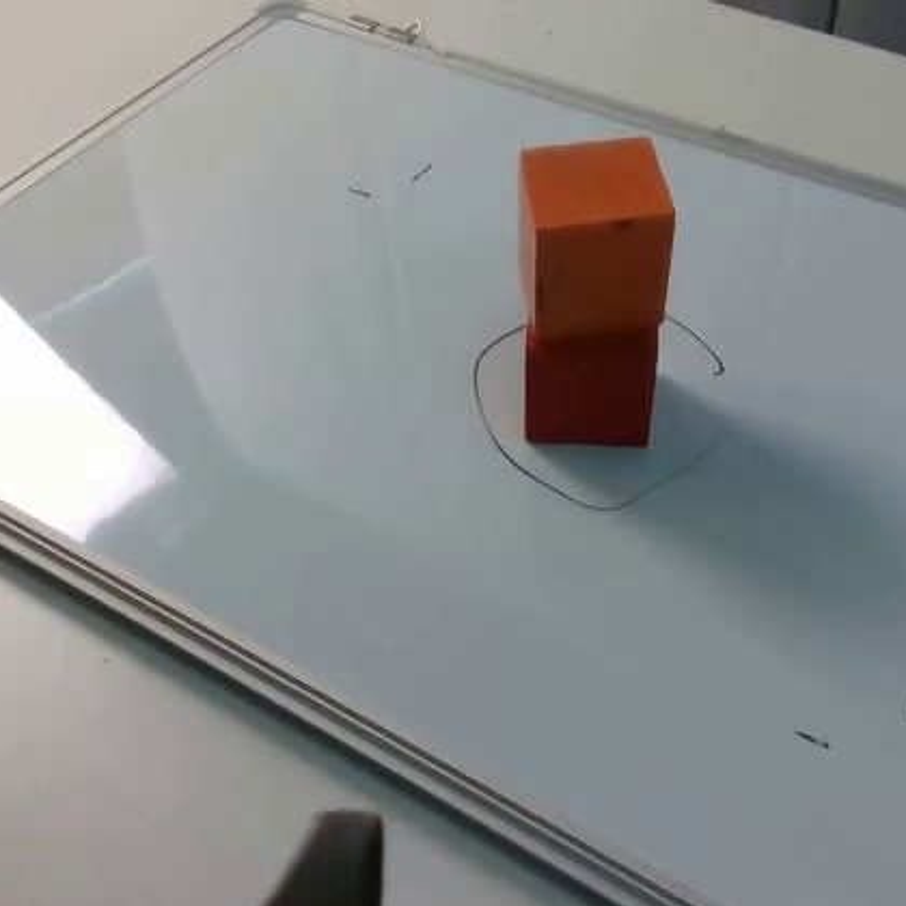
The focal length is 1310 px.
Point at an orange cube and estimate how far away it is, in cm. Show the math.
Location: (596, 238)
Edges: (587, 143), (607, 331)
Size in pixels = sqrt((607 - 587)**2 + (331 - 143)**2) = 189 px
Actual size ~ 6.8 cm
Depth = focal length * actual size / size in pixels = 1310 * 6.8 / 189 = 47.1 cm
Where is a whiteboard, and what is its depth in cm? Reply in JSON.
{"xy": [208, 367], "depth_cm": 56.9}
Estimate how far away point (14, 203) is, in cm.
65.9
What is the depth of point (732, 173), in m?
0.65
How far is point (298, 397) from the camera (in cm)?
55.2
